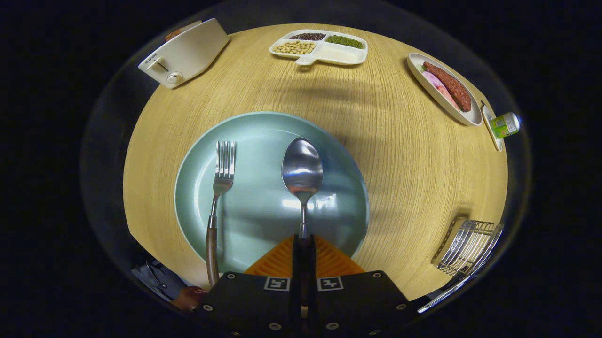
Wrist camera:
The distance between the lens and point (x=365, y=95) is 0.172m.
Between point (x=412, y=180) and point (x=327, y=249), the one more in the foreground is point (x=327, y=249).
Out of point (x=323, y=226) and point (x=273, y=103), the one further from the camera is point (x=273, y=103).
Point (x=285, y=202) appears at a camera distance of 0.156m.
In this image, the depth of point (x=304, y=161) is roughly 0.141m.
